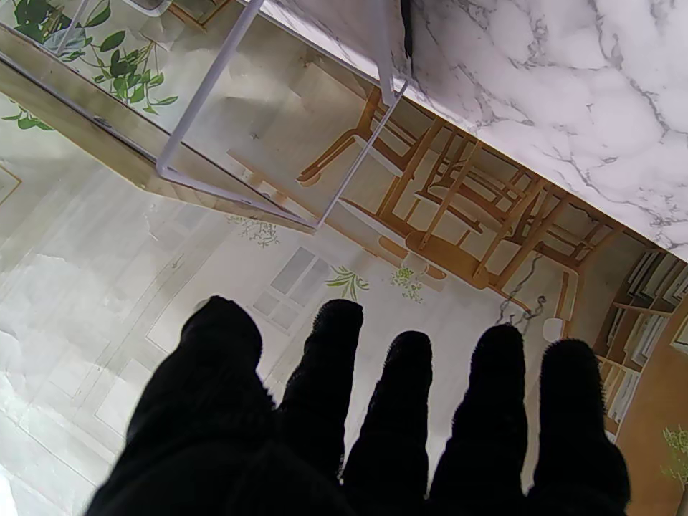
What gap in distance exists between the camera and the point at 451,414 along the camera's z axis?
0.633 meters

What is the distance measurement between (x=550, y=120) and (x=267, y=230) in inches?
21.82

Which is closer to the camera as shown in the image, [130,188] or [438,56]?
[438,56]

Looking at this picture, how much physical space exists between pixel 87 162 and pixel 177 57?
0.273m

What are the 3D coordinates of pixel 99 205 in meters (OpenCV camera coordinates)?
(-0.464, -0.099, 0.784)

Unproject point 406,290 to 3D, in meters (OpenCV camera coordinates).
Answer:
(0.116, 0.060, 0.709)

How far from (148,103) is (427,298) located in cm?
66.8

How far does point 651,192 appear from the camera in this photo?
29.6cm

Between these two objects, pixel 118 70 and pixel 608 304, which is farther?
pixel 118 70

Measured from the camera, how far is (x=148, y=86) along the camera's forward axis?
811 mm

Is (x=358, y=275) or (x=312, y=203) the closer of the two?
(x=358, y=275)

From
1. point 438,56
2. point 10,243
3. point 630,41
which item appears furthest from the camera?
point 10,243

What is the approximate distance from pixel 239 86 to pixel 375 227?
15.42 inches

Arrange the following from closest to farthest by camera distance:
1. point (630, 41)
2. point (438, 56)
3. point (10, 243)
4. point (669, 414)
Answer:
point (630, 41) < point (438, 56) < point (669, 414) < point (10, 243)

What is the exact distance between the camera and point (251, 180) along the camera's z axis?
78.5 centimetres

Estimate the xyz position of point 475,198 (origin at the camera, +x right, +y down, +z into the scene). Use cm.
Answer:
(25.8, -11.6, 75.2)

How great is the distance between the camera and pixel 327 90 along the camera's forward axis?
800 millimetres

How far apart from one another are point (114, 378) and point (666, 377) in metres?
0.985

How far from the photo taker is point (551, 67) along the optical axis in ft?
0.795

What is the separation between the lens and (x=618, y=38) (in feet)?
0.623

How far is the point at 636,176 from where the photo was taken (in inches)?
11.46

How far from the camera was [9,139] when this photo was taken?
0.840 m

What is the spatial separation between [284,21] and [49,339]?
680 millimetres
